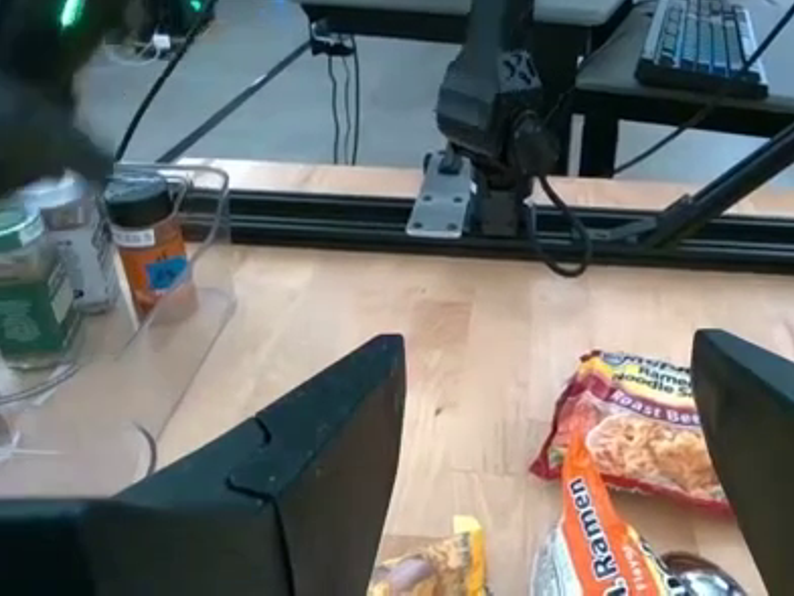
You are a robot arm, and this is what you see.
Width across the black cap, please. -> approx. 4.4 cm
Tell me how far it is between the black cap @ 138,191 and the Beef Flavor ramen packet @ 628,394. -> approx. 36.0 cm
Which one is more distant from the lens: the black cap or the Beef Flavor ramen packet @ 628,394? -> the black cap
